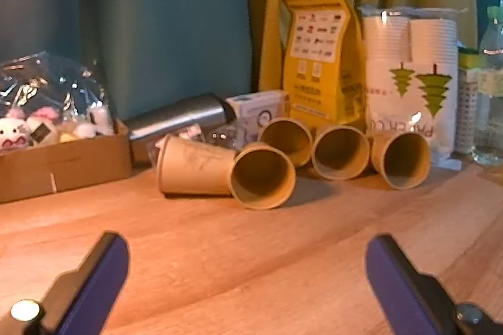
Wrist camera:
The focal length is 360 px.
> Width of the plain paper cup at pixel (262, 180) greater than 40 millimetres?
Yes
> depth of the yellow bag at pixel (323, 69)
Estimated at 535 millimetres.
